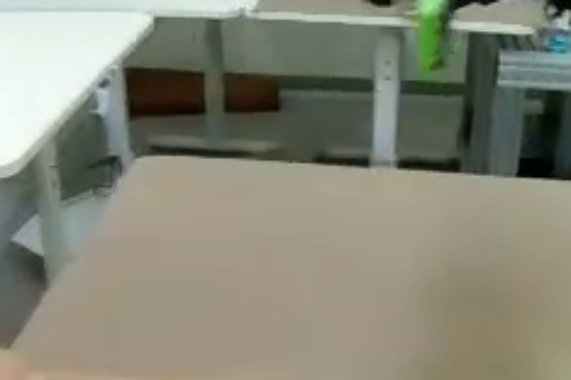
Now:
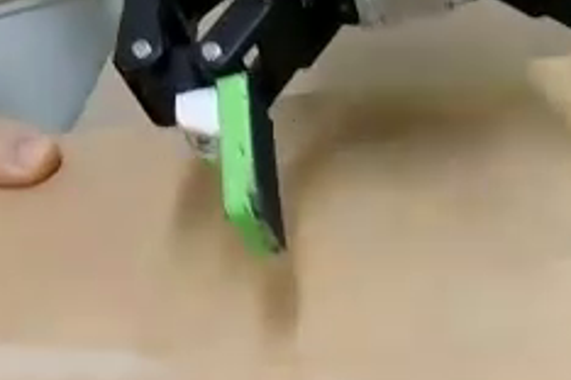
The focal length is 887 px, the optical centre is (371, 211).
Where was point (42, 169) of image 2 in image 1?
out of view
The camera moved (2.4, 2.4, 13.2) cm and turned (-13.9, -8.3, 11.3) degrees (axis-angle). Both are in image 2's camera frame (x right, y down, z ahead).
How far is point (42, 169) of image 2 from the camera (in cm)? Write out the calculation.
In image 1: out of view, so can't triangulate
Depth: about 28.1 cm
